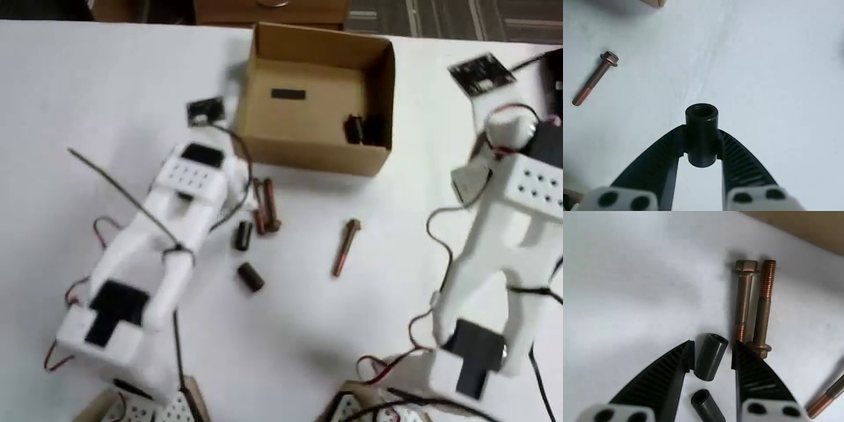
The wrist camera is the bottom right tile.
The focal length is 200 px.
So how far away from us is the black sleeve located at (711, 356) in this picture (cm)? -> approximately 15.1 cm
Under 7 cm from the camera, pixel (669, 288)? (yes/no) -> no
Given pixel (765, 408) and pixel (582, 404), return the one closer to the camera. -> pixel (765, 408)
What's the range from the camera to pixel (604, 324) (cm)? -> approximately 15.4 cm
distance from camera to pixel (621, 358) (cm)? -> approximately 16.2 cm
